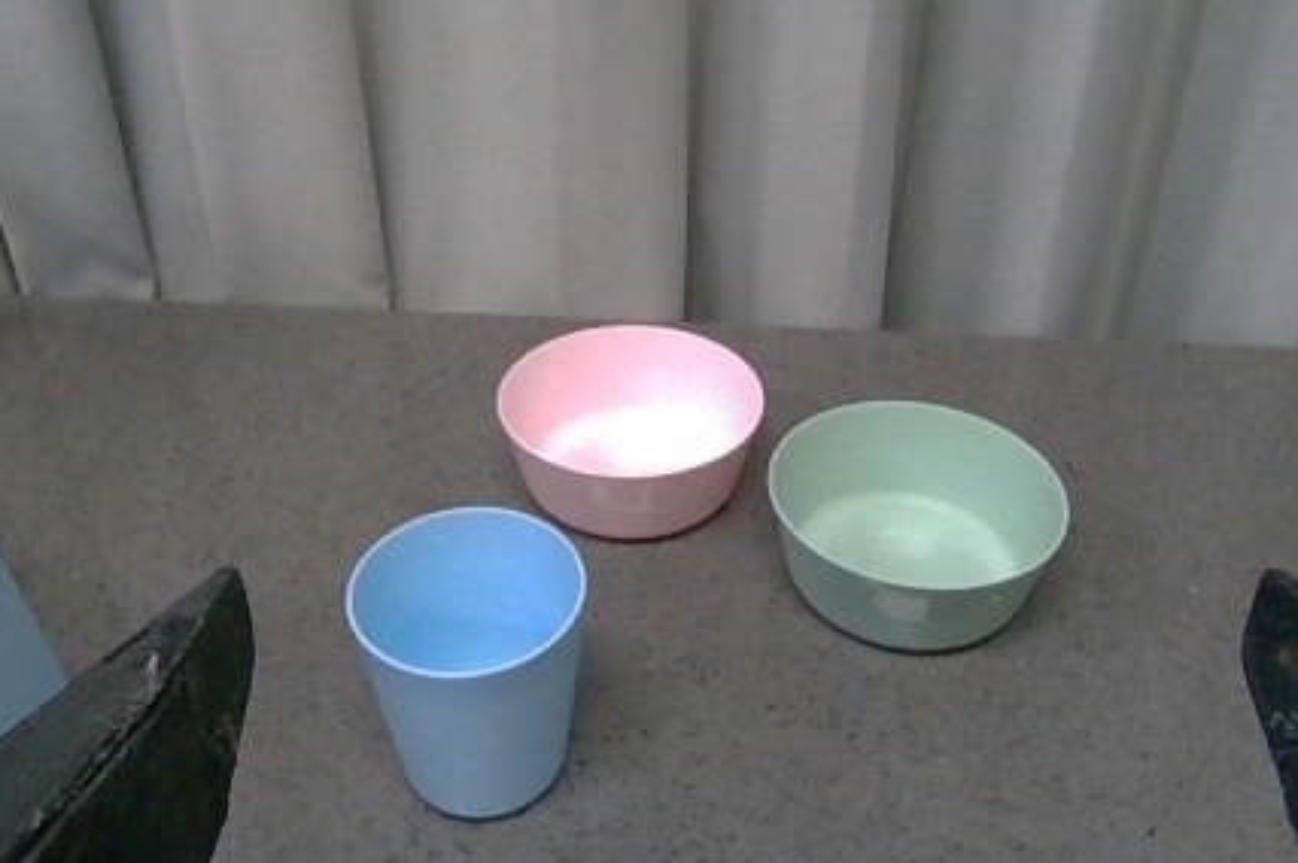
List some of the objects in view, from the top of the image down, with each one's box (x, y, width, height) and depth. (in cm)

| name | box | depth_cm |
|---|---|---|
| pink bowl | [495, 325, 268, 216] | 60.1 |
| green bowl | [769, 401, 301, 249] | 54.0 |

